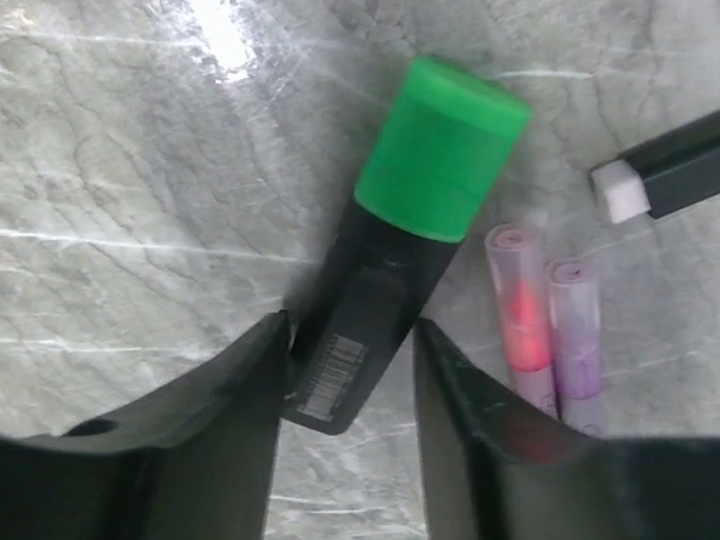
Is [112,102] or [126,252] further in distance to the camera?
[126,252]

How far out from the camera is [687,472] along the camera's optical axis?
0.106 ft

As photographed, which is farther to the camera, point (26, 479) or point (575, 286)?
point (575, 286)

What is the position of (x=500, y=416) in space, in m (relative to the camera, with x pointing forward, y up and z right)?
(0.083, -0.022, 0.021)

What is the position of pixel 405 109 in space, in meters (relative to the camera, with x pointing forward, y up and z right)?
(0.111, 0.032, 0.009)

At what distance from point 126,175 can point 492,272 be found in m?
0.093

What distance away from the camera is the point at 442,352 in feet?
0.376

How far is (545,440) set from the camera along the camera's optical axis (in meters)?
0.071

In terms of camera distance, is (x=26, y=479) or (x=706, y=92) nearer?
(x=26, y=479)

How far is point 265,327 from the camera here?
0.131 metres

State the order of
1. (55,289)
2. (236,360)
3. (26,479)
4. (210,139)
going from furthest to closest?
(55,289) > (210,139) > (236,360) > (26,479)

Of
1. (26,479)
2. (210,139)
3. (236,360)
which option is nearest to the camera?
(26,479)

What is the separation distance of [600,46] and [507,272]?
5.4 cm

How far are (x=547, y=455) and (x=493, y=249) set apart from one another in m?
0.075

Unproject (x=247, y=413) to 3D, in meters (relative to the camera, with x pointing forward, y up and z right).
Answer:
(0.098, -0.025, -0.020)

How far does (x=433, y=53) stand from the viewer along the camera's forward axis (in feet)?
0.382

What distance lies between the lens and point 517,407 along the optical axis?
0.087 m

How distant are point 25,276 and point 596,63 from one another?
154 mm

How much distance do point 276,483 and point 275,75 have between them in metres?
0.138

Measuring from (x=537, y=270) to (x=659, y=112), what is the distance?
4.5cm

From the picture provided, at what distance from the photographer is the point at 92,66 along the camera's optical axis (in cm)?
12.3

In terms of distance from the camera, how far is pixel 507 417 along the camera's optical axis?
82mm

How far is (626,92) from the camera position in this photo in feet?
0.385
